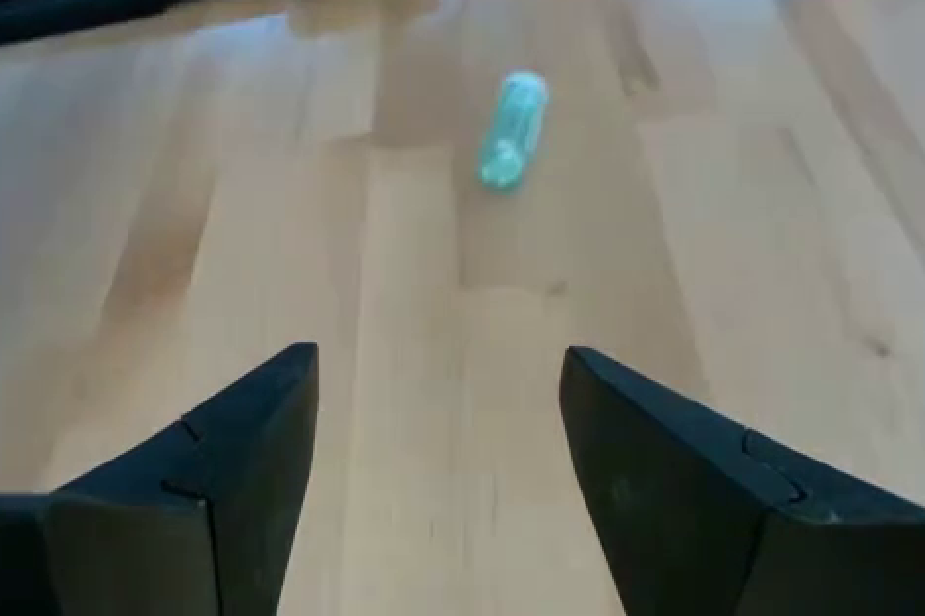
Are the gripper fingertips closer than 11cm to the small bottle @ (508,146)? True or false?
False
